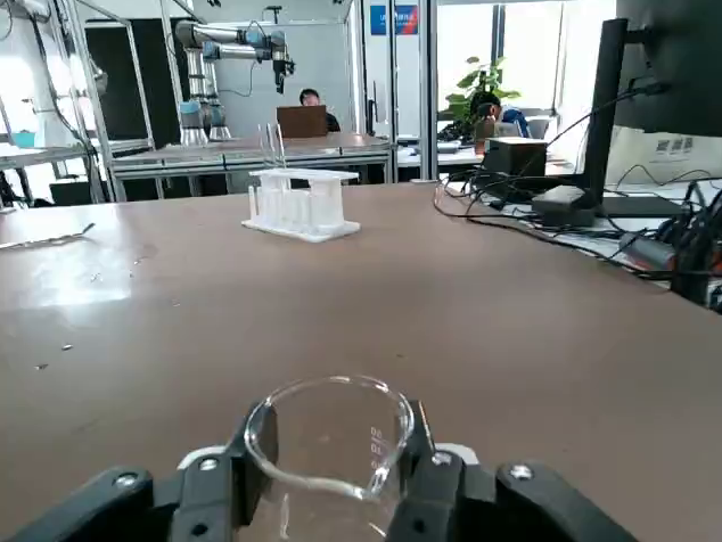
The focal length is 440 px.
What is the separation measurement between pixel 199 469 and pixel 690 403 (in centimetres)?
30.6

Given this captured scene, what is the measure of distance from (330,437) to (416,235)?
21.76 inches

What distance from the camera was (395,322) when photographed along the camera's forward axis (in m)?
0.412

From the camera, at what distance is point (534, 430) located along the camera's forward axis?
0.858ft

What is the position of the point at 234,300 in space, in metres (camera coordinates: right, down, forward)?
(-0.139, 0.032, 0.482)

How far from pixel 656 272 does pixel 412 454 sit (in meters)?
0.476

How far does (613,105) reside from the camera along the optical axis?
2.626 feet

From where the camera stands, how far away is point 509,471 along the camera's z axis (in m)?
0.118

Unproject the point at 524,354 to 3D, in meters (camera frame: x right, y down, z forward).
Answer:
(0.129, 0.066, 0.346)

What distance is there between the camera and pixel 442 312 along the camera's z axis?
0.427m

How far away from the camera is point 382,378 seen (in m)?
0.324

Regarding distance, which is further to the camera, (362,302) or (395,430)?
(362,302)

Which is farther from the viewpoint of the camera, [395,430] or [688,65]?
[688,65]

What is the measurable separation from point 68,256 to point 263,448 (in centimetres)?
69.2

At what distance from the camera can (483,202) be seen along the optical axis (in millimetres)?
944

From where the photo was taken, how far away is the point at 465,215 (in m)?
0.803

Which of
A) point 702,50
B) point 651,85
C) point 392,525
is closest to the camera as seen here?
point 392,525
